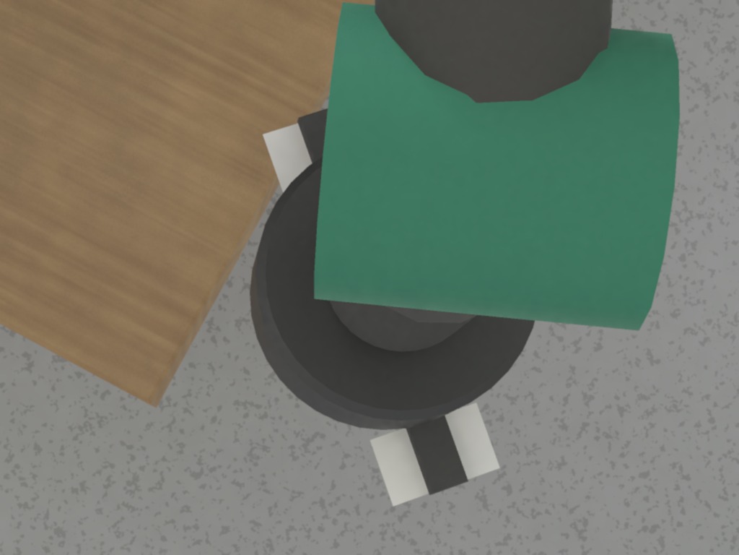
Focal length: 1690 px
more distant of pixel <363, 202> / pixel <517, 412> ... pixel <517, 412>
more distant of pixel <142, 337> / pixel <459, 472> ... pixel <142, 337>
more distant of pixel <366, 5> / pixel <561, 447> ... pixel <561, 447>
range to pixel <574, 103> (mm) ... 326
